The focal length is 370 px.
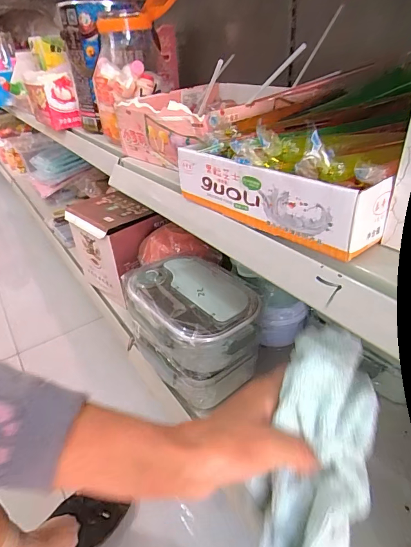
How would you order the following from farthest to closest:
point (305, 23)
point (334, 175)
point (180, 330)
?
point (305, 23)
point (180, 330)
point (334, 175)

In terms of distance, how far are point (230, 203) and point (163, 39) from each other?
1.841 ft

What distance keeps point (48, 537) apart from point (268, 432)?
1.327 ft

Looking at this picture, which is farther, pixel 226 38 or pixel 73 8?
pixel 226 38

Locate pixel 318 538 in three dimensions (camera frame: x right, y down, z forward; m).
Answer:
(0.074, 0.175, 0.241)

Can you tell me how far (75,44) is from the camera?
54.4cm

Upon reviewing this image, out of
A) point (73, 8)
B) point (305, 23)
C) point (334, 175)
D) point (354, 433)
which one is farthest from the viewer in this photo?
point (305, 23)

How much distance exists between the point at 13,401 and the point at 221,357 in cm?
25.6

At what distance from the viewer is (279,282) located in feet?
0.882

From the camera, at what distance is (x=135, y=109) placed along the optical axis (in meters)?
0.405

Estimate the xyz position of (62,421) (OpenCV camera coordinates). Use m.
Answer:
(-0.097, 0.101, 0.248)

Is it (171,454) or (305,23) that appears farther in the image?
(305,23)

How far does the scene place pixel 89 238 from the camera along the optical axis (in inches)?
27.09

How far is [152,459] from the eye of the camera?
9.54 inches

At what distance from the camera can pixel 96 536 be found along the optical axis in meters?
0.516

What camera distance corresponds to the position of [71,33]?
534 mm

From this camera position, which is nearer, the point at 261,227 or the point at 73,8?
the point at 261,227

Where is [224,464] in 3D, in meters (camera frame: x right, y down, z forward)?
(0.013, 0.127, 0.242)

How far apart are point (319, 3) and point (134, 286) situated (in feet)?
2.065

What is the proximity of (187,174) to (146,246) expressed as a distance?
31.6 centimetres

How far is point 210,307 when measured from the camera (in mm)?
478

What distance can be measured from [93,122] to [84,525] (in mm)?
605

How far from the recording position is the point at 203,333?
43.8 centimetres
